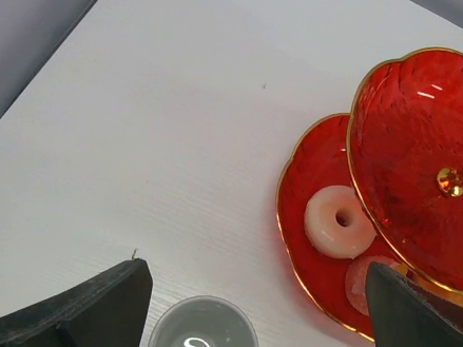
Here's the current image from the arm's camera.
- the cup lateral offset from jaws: left 4.2 cm
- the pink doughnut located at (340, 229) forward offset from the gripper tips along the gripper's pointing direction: 14.7 cm
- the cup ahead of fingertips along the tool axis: 3.2 cm
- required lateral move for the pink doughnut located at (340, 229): right
